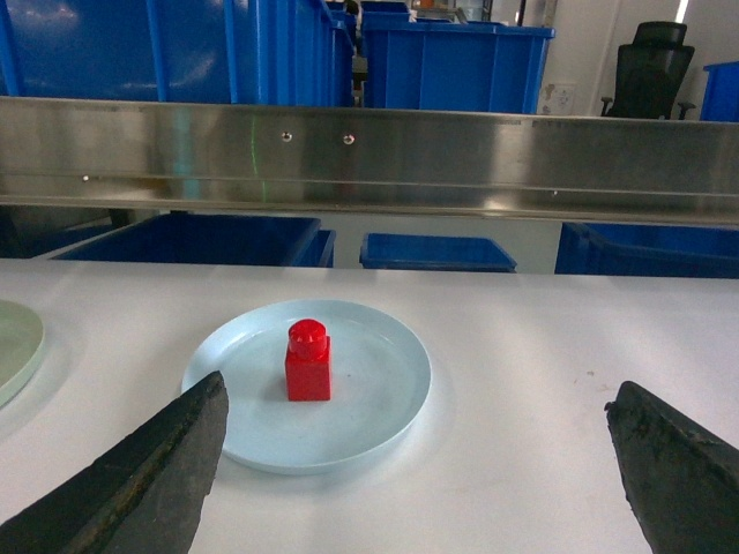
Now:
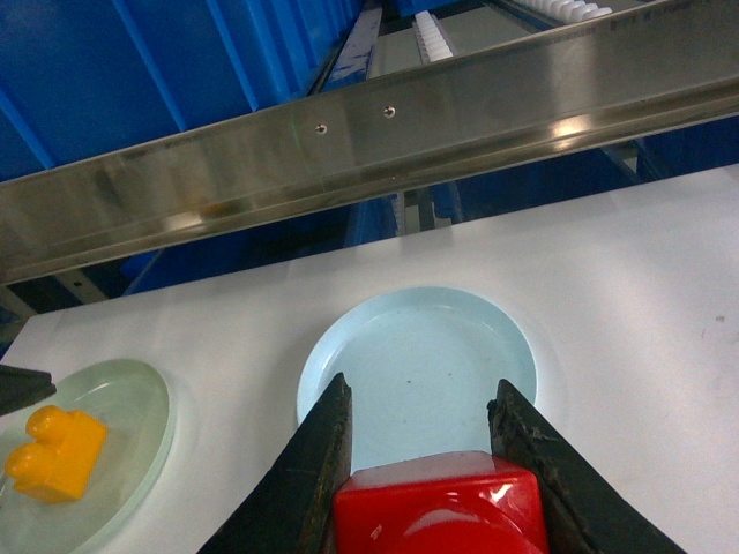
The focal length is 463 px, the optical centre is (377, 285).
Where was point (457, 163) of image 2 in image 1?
[395, 204]
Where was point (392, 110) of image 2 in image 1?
[351, 138]
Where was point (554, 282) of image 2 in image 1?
[458, 324]
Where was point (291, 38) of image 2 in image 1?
[281, 63]
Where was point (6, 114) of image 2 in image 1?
out of view
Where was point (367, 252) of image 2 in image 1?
[295, 272]
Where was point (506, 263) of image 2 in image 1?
[419, 303]
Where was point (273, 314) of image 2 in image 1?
[185, 301]
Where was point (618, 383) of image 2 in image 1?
[499, 406]
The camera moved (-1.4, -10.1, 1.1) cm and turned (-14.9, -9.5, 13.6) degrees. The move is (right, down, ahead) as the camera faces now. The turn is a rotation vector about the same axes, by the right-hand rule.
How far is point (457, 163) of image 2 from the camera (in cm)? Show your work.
Match in image 1: (395, 204)
Lens distortion: small
With the camera's turn undone = (395, 204) rotated by (14.9, 9.5, -13.6) degrees = (441, 57)
Shift in y = 57 - 163 = -106 px
Pixels from centre = 57 - 285 = -228 px
Depth = (focal length × move down - pixels from centre × move ahead) / shift = (463 × (-10.1) - (-228) × 1.1) / (-106) = (-4676.3 - (-250.8)) / (-106) = -4425.5 / (-106) = 41.8 cm
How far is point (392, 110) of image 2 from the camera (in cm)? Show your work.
Match in image 1: (351, 138)
Lens distortion: small
With the camera's turn undone = (351, 138) rotated by (14.9, 9.5, -13.6) degrees = (375, -6)
Shift in y = -6 - 110 = -116 px
Pixels from centre = -6 - 285 = -291 px
Depth = (focal length × move down - pixels from centre × move ahead) / shift = (463 × (-10.1) - (-291) × 1.1) / (-116) = (-4676.3 - (-320.1)) / (-116) = -4356.2 / (-116) = 37.6 cm
